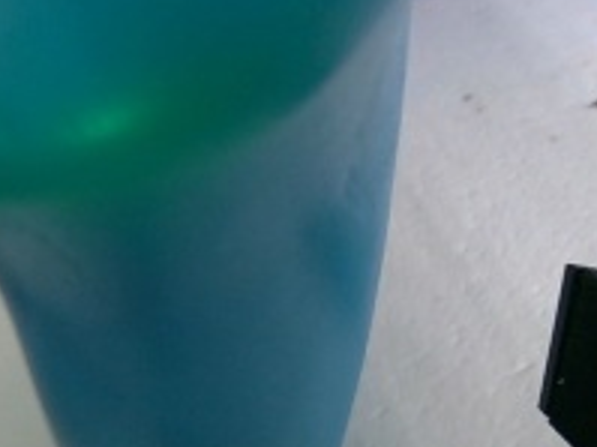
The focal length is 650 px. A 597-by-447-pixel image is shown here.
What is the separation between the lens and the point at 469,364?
7.04 inches

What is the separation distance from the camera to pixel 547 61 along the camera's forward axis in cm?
25.7

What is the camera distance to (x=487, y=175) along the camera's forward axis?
0.222m

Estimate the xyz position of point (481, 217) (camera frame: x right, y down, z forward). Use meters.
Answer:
(0.053, -0.001, 0.210)

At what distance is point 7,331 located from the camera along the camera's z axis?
0.599 feet

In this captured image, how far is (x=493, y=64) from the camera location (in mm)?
256

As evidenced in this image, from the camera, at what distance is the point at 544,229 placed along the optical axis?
0.207m

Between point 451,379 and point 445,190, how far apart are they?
65 mm

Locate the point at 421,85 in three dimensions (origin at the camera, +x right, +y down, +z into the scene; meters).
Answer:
(0.042, -0.049, 0.250)

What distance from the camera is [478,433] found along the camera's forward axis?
0.547 feet

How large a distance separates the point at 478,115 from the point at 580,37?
0.190 ft

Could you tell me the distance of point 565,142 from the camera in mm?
230

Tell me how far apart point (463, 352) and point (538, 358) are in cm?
1.8

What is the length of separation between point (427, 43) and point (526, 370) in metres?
0.138

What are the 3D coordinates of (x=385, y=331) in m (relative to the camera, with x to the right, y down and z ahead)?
(0.023, 0.030, 0.184)

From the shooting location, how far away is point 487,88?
24.8 cm
